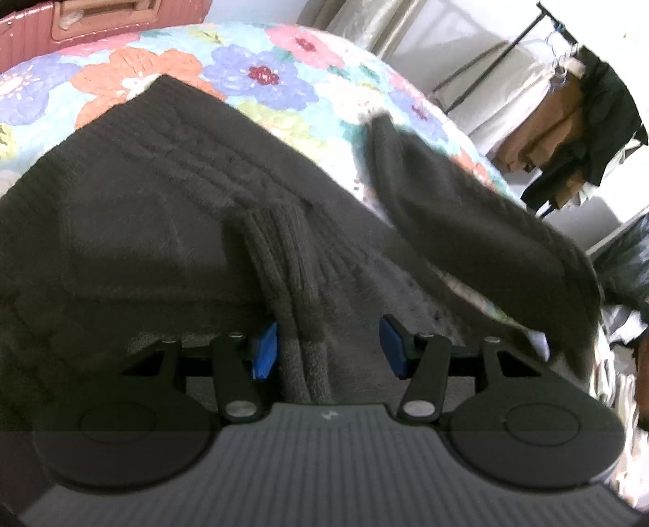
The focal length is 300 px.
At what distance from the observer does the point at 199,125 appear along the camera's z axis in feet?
0.755

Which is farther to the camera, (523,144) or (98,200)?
(523,144)

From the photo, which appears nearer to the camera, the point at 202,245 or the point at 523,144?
the point at 202,245

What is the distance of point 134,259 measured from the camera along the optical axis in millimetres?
154

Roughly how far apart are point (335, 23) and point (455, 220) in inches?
39.19

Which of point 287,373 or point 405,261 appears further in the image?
point 405,261

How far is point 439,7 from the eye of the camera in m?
0.915

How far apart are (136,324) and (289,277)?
9.5 cm

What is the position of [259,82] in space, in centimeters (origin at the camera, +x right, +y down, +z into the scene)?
(-8.6, -21.6, 33.2)

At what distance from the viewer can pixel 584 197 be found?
0.782 m

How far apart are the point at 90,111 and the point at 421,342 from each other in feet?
0.992

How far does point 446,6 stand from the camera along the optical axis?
0.898m

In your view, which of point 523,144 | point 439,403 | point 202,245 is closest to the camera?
point 439,403

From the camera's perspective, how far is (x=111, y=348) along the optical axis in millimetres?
125

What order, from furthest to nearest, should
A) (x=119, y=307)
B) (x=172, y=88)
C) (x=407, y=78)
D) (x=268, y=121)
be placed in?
(x=407, y=78) → (x=268, y=121) → (x=172, y=88) → (x=119, y=307)

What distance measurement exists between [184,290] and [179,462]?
0.439 ft

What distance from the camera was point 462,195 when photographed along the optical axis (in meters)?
0.291

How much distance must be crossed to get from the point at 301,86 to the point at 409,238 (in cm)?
26.4

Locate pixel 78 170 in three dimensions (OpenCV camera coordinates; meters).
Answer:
(-0.179, -0.060, 0.155)

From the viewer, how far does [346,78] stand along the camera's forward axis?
0.470m

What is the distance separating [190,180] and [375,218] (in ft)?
0.551

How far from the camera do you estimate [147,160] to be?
18.8 cm

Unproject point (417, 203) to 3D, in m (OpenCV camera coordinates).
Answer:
(0.090, -0.051, 0.295)
